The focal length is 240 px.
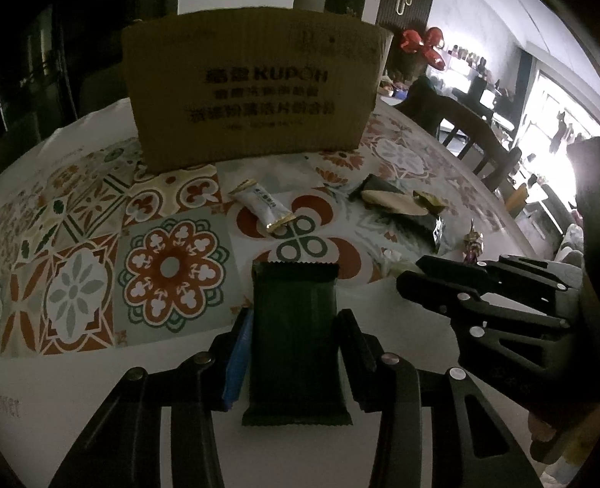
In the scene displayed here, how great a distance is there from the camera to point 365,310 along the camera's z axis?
0.452 feet

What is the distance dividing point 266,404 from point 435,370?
0.347 feet

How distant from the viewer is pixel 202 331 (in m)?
0.117

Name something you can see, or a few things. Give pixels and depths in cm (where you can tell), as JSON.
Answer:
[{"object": "cardboard box", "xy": [252, 90], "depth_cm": 16.2}, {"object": "bench", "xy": [69, 381]}, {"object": "dark green snack packet", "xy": [296, 335], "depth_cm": 11.1}]

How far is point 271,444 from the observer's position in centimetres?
8.5

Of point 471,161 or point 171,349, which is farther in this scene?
point 471,161

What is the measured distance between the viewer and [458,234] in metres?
0.196

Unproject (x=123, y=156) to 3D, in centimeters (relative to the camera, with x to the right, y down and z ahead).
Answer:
(-21.5, -11.1, 21.4)

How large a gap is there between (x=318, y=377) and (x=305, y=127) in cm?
20.8

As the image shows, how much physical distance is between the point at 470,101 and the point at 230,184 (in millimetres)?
3809

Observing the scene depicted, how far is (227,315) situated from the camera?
126 millimetres

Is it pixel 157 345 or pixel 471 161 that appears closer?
pixel 157 345

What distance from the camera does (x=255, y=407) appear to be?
0.089 m

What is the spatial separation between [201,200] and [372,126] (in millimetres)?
278

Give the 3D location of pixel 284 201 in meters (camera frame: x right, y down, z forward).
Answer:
(-0.012, -0.034, 0.187)

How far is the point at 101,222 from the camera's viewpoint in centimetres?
15.2

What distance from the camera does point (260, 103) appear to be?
6.88 inches

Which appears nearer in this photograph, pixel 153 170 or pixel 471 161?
pixel 153 170
